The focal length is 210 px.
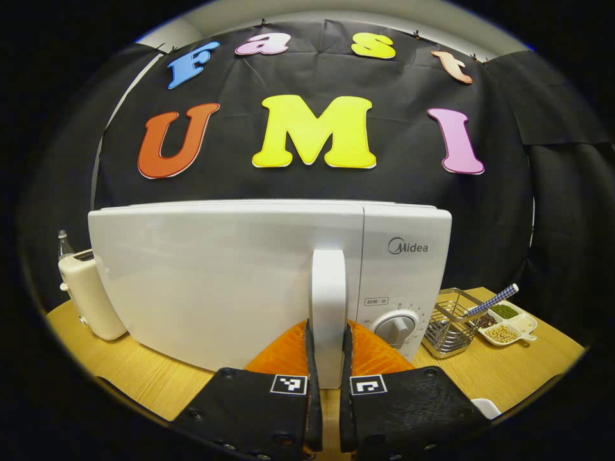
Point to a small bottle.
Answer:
(62, 241)

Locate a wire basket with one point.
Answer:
[450, 320]

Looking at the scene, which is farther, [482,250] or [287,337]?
[482,250]

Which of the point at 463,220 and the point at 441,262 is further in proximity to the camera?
the point at 463,220

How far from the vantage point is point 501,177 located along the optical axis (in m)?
0.510

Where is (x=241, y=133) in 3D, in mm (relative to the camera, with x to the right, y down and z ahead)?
(-217, -341, 553)

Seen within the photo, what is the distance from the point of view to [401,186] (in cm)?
56.3

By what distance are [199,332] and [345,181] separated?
544mm

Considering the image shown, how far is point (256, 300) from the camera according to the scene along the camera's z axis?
0.148 metres

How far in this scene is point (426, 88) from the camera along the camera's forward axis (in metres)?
0.507

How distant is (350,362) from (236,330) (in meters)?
0.121

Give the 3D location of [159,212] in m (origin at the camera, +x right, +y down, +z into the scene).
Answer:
(-0.130, -0.018, 0.143)

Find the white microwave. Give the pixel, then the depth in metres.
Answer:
[227,274], 0.147 metres

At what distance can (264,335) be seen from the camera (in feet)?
0.506

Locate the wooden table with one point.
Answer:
(138,378)

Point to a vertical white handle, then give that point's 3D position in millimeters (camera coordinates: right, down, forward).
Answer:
(328, 301), at (11, 47, 114)

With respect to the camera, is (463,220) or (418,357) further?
(463,220)

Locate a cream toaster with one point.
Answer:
(90, 294)

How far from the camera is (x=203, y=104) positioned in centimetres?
53.0

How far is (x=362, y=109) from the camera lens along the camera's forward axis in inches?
21.31

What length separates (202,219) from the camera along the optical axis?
141 mm

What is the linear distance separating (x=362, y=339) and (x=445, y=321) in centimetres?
26.1

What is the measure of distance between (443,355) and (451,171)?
626mm
